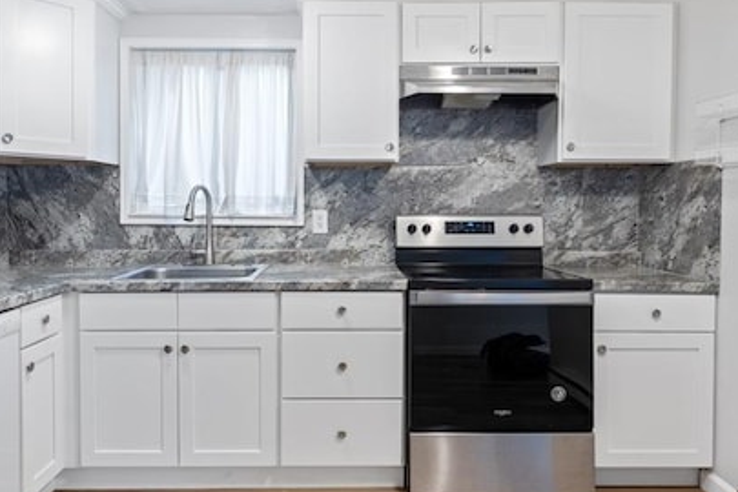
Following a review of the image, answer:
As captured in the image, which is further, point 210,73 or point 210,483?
point 210,73

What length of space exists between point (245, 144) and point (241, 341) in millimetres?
1094

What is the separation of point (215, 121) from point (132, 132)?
1.42ft

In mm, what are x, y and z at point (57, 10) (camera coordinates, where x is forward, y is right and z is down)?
(2417, -1358, -1029)

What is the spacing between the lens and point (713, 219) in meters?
2.43

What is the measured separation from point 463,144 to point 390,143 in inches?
20.0

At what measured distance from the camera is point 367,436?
7.87ft

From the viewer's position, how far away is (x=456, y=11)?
2578 millimetres

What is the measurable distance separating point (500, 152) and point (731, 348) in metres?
1.31

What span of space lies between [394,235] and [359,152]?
528mm

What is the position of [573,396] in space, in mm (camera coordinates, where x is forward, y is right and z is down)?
(2370, 814, 600)

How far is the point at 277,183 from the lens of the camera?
116 inches

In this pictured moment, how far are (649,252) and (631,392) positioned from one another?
0.79m

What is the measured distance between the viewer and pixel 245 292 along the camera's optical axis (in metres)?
2.35

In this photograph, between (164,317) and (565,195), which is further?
(565,195)

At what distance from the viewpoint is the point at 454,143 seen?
294cm

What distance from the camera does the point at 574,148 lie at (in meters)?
2.65

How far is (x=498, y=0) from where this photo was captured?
2587 mm

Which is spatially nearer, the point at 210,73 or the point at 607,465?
the point at 607,465

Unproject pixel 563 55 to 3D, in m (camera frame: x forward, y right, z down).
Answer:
(2.62, 0.87, -0.86)

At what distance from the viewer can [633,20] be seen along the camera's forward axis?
8.61ft
